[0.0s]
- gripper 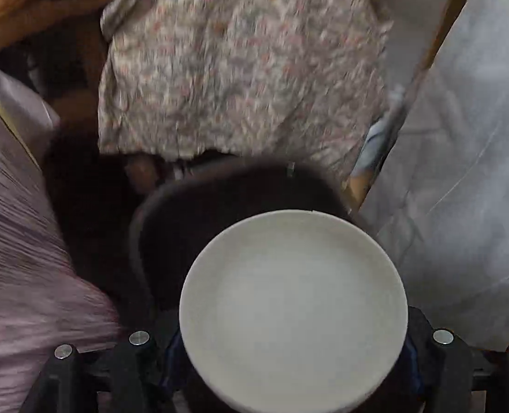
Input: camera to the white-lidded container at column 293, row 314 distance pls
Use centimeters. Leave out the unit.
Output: 7.7
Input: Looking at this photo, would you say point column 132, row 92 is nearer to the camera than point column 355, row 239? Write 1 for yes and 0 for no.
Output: 0
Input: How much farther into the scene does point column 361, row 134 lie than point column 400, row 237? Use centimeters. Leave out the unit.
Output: 17.1
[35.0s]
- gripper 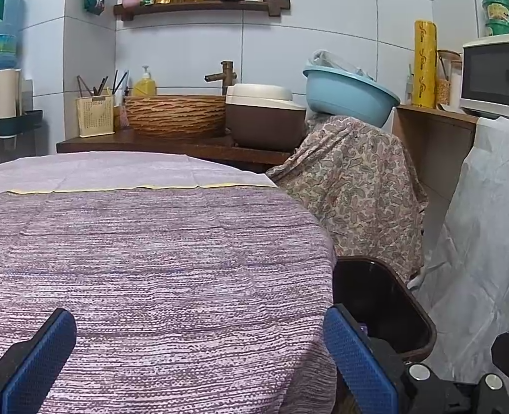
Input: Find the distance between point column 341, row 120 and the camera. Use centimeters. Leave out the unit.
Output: 86.7
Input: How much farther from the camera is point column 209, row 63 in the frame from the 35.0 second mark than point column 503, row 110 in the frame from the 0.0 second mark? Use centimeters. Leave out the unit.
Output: 100.6
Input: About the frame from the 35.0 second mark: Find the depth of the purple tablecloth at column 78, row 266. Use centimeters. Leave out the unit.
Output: 25.9
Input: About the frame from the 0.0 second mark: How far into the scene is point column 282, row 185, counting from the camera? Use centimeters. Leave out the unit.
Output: 31.0
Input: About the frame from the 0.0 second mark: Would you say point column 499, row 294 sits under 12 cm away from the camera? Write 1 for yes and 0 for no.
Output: 0
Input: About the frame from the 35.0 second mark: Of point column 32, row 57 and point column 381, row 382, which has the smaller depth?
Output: point column 381, row 382
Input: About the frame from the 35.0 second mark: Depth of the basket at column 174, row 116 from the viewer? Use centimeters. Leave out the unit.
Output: 89.8
